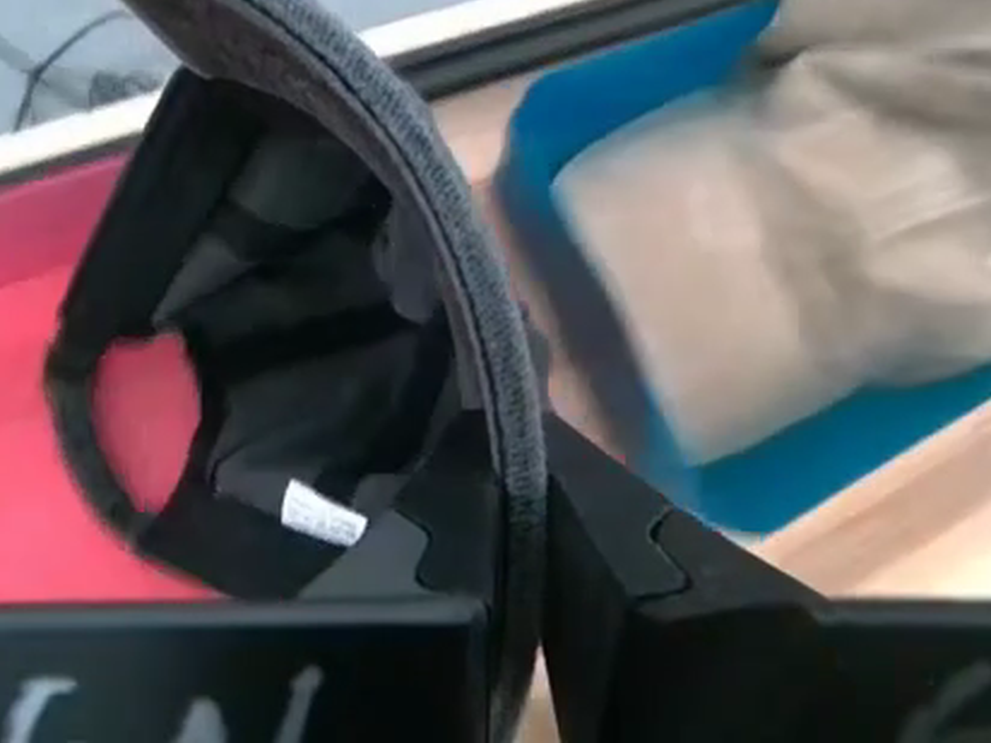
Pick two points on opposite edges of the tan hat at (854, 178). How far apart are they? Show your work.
Real size ≈ 16.4 cm
Opposite edges: (774, 20), (953, 374)
Apparent size = √((953 - 774)² + (374 - 20)²) = 397 px
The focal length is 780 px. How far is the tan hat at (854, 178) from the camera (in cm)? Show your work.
Distance = focal length × real size / apparent size = 780 × 16.4 / 397 = 32.2 cm
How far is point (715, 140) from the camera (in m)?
0.318
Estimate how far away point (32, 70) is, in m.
1.158
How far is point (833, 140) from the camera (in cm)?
30.5
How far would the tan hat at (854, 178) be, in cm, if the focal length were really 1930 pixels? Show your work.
Distance = focal length × real size / apparent size = 1930 × 16.4 / 397 = 79.7 cm
